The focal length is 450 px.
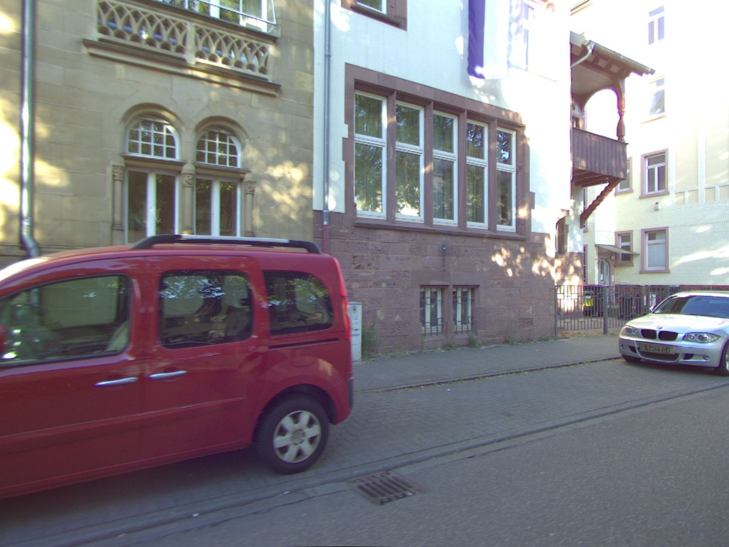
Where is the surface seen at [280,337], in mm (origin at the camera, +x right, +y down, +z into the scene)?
(-680, 491, 3582)

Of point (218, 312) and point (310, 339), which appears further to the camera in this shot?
point (218, 312)

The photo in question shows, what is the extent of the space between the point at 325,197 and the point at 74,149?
154 inches

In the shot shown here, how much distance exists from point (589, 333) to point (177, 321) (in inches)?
466

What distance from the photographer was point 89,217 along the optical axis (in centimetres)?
606

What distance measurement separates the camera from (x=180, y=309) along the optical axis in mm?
3302

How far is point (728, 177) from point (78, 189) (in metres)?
27.0

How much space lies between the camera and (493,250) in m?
10.5

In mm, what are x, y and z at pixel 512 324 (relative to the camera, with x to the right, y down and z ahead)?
(3509, 1169, 10810)

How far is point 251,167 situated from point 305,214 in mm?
1195

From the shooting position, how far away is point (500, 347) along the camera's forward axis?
384 inches

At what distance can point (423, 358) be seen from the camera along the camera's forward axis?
842cm

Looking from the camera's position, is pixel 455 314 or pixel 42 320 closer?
pixel 42 320

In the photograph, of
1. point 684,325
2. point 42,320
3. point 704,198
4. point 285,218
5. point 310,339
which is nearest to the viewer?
point 42,320

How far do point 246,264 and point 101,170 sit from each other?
158 inches

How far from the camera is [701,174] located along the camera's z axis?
76.1 feet

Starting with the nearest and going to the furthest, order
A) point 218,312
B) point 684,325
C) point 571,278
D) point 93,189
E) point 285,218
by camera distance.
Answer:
1. point 218,312
2. point 93,189
3. point 285,218
4. point 684,325
5. point 571,278

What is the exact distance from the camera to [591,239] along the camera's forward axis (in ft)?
84.5

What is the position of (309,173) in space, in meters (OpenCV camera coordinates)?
(-0.98, -1.70, 7.96)

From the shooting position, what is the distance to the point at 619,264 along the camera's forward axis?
2641 cm

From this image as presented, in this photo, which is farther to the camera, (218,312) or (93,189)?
(93,189)

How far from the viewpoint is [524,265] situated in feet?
36.3

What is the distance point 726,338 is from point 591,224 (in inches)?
751
